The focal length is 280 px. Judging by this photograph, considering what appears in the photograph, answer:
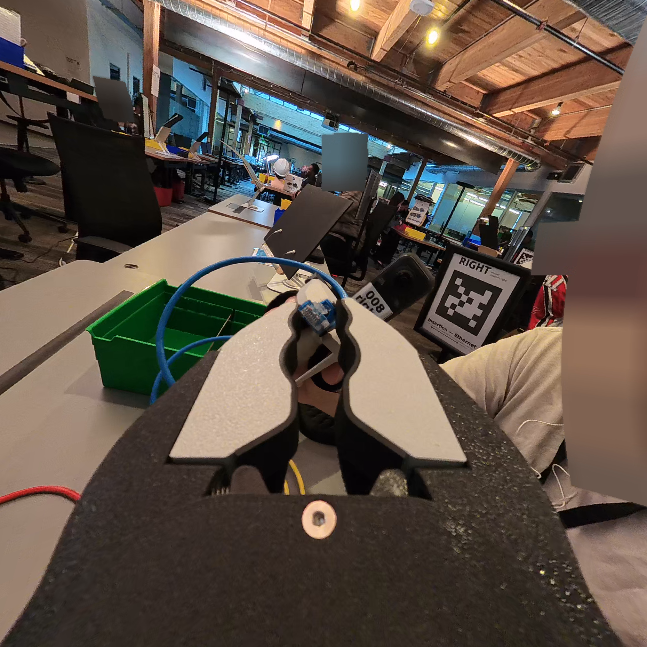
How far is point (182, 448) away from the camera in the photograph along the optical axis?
0.211ft

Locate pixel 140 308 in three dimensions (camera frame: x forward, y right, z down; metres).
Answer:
(0.474, -0.309, -0.026)

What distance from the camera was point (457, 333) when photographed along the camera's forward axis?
2.854 ft

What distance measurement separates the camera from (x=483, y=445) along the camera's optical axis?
67 mm

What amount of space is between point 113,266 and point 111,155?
2.726ft

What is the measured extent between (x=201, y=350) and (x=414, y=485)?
544 millimetres

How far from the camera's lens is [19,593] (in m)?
0.222

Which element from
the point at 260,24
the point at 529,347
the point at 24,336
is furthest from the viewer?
the point at 260,24

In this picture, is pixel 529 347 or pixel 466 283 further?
pixel 466 283

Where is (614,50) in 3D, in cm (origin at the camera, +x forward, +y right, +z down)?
(319.4, 332.5, -311.7)

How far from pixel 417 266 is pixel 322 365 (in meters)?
0.148

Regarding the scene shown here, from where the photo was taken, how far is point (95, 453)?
1.076 ft

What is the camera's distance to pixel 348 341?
0.101 m

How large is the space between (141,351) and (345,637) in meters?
0.414

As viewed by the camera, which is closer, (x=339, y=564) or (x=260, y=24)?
(x=339, y=564)

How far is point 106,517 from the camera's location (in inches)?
2.06

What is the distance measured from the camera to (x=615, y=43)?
3094 millimetres

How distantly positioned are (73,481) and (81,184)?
4.153 ft

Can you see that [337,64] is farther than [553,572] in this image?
Yes

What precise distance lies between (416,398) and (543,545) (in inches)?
1.42

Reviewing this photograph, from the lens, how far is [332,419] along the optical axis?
1.543 ft

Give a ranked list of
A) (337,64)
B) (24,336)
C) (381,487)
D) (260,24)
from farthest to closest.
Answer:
(337,64) → (260,24) → (24,336) → (381,487)

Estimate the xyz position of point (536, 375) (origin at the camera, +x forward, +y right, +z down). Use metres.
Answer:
(0.378, 0.287, 0.070)
